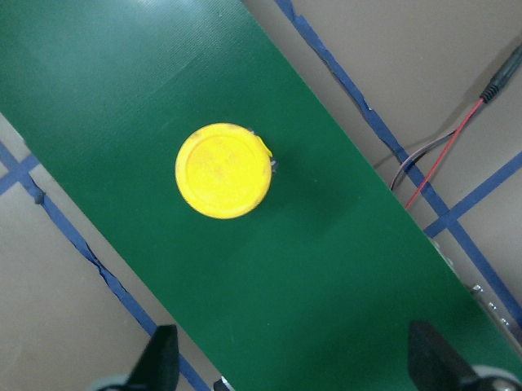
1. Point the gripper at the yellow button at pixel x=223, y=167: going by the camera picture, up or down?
Up
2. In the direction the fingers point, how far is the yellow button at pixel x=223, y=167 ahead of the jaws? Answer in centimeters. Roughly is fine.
About 2 centimetres
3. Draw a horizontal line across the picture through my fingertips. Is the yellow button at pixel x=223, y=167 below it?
No
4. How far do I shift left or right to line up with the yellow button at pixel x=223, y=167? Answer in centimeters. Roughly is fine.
3 centimetres to the left
